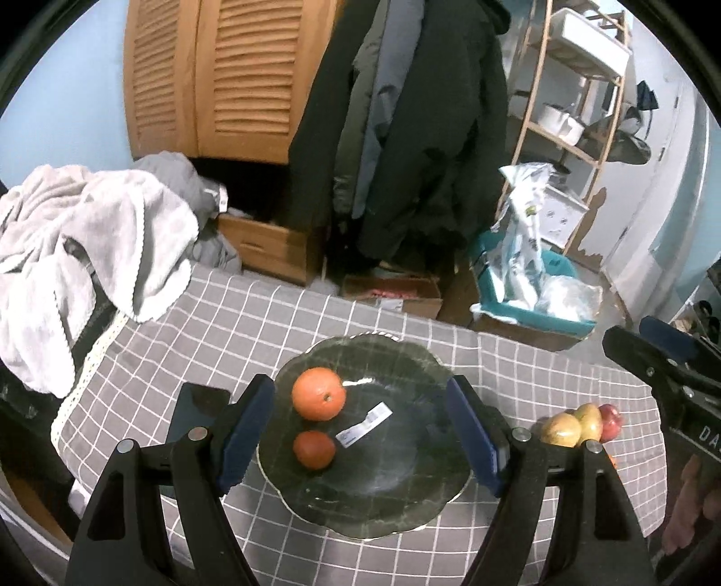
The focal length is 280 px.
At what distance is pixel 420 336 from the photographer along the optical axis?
39.9 centimetres

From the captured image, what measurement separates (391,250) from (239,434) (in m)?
0.563

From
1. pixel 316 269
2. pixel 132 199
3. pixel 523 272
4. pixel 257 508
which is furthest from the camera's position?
pixel 316 269

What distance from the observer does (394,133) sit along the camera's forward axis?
1.403 ft

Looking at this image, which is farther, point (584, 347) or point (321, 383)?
point (584, 347)

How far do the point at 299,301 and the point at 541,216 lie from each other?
723mm

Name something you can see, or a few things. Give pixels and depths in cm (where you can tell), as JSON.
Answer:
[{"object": "dark phone", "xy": [194, 410], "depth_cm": 28.5}, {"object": "dark green scalloped plate", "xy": [406, 492], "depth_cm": 26.4}, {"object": "smaller red-orange fruit", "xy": [314, 449], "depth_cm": 26.0}, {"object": "grey towel", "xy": [90, 239]}, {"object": "white label", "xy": [364, 424], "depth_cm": 32.0}]

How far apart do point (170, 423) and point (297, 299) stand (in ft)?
0.845

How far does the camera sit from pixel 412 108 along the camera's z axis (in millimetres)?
395

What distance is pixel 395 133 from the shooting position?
427 millimetres

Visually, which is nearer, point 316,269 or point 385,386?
point 385,386

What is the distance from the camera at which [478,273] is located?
0.604 meters

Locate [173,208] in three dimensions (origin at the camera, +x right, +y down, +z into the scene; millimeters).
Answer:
(-341, -178, 405)

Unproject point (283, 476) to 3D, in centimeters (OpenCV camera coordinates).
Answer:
(-8.5, 19.5, 26.1)

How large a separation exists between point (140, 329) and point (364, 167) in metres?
0.498

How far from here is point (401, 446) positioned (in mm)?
303

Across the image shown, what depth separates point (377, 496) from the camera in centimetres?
26.1

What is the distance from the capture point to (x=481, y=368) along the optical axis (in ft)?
1.201
